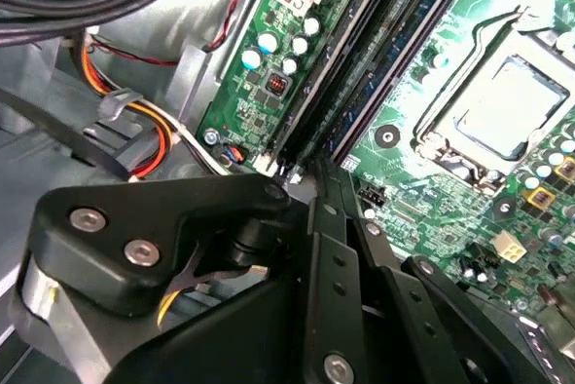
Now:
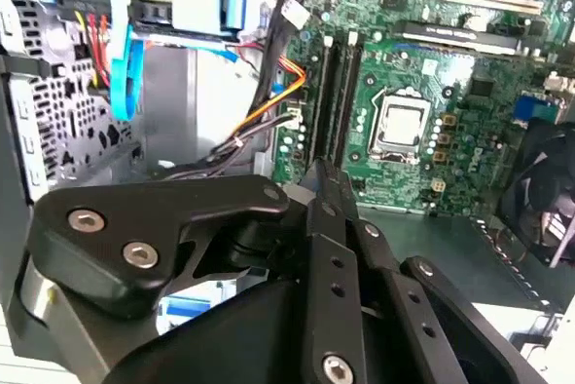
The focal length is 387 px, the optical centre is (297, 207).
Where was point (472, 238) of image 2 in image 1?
hidden
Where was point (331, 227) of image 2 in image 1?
on the gripper
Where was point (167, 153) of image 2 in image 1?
out of view
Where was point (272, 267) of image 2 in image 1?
on the gripper
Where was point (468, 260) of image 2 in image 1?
out of view
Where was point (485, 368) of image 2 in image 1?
on the gripper
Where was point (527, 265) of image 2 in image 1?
out of view
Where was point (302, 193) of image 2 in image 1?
moved
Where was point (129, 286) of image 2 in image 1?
on the gripper
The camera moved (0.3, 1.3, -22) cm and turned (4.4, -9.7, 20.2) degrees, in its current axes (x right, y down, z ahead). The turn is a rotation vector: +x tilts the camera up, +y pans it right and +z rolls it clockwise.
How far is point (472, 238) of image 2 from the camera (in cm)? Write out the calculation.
In image 1: hidden, so can't triangulate
Depth ≈ 40.7 cm
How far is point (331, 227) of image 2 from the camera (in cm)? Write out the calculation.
In image 1: it moves with the camera, so can't triangulate
Depth ≈ 11.3 cm
